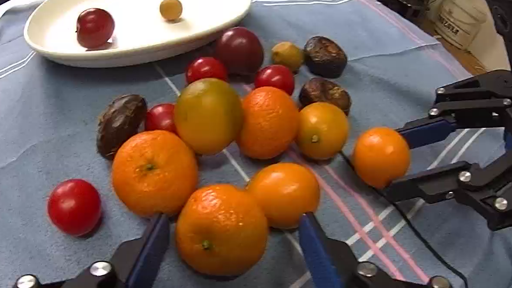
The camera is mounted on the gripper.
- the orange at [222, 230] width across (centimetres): 4.1
